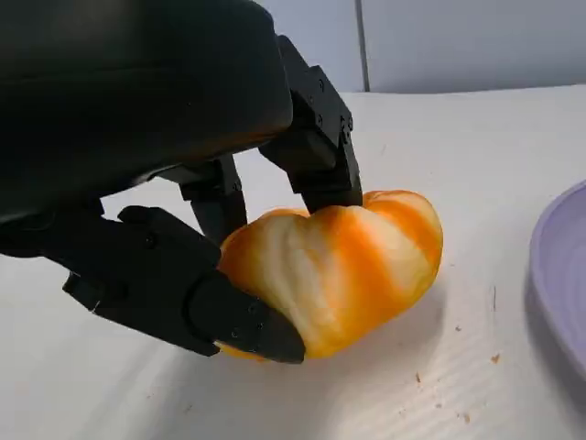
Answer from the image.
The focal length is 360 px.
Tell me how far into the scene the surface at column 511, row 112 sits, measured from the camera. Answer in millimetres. 325 millimetres
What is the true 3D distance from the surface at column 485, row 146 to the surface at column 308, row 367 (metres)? 0.232 metres
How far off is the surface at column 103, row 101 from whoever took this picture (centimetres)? 5.5 centimetres
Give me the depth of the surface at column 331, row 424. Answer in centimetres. 14.8 centimetres
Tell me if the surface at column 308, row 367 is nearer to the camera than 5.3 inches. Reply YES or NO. NO
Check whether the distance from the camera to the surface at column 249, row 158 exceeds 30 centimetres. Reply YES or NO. YES
